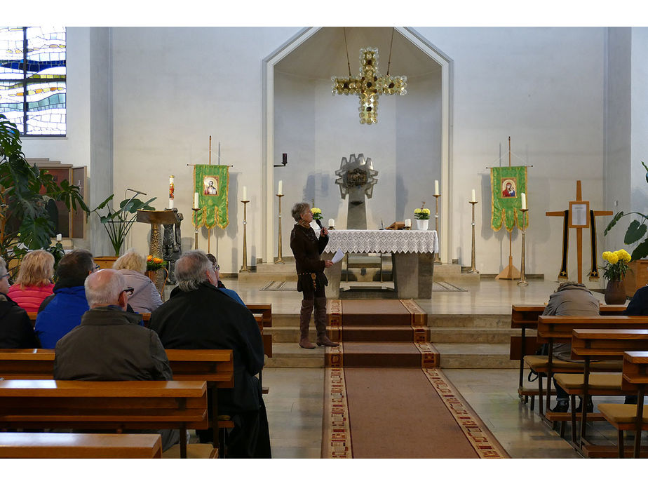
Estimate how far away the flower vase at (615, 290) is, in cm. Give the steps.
Endpoints: (615, 279), (615, 304)
Actual span ≈ 26.6 cm
Apparent span = 304 - 279 = 25 px
Focal length ≈ 640 px
Depth = focal length * actual span / apparent span = 640 * 26.6 / 25 = 681.0 cm
